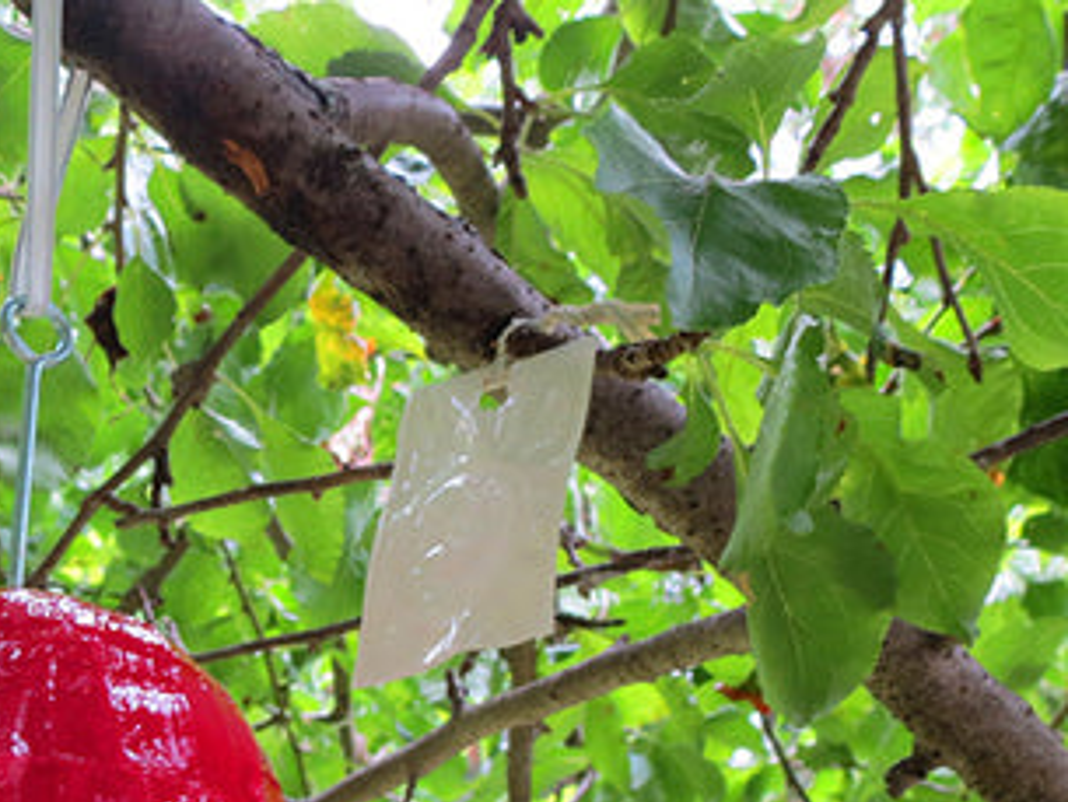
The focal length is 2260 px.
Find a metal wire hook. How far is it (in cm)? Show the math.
Position in the image: (29, 411)
Endpoints: (19, 586), (50, 302)
Apparent size = √((50 - 19)² + (586 - 302)²) = 286 px
True size ≈ 4.4 cm
Depth = focal length × true size / apparent size = 2260 × 4.4 / 286 = 34.8 cm
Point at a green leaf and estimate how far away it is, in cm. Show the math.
Position in the image: (807, 548)
Endpoints: (796, 334), (817, 712)
Apparent size = √((817 - 796)² + (712 - 334)²) = 379 px
True size ≈ 5.5 cm
Depth = focal length × true size / apparent size = 2260 × 5.5 / 379 = 32.8 cm
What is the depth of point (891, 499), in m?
0.352
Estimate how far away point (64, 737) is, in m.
0.309
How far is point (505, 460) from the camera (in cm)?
33.6
